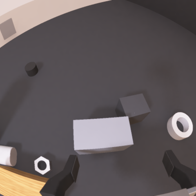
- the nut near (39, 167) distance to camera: 17.1 cm
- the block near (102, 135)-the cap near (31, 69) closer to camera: The block
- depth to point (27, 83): 26.1 cm
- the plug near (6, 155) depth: 16.0 cm
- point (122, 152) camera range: 19.9 cm
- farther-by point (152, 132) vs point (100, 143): 6.5 cm
